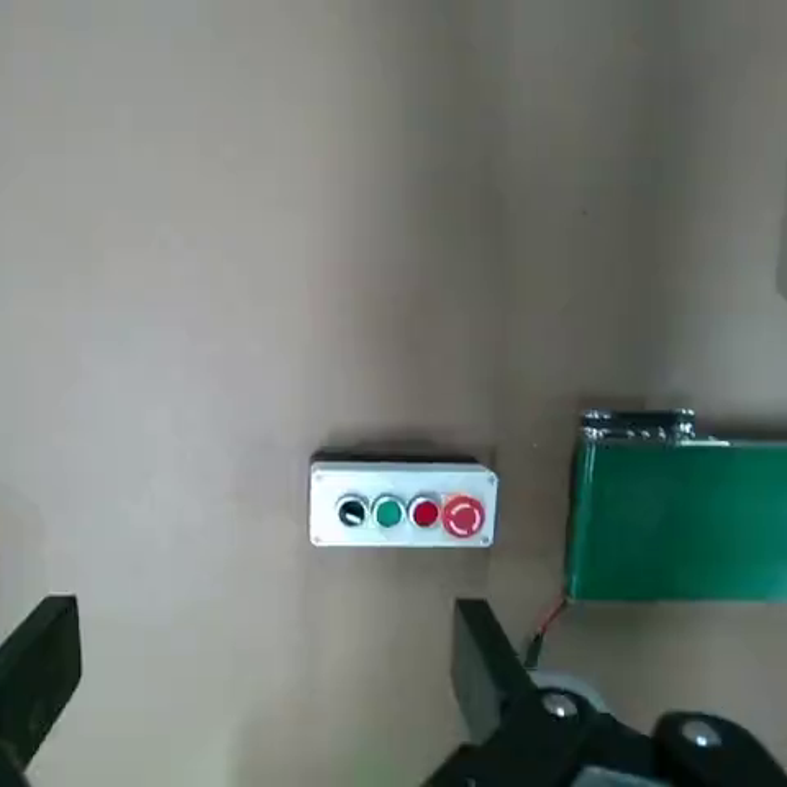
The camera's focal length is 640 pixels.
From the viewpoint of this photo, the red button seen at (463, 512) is 566 mm away.
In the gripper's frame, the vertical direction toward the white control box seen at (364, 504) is down.
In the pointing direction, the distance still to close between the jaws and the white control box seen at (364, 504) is 411 mm.
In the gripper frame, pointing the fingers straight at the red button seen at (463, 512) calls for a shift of 143 mm to the right and 99 mm down.
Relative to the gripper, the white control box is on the right.
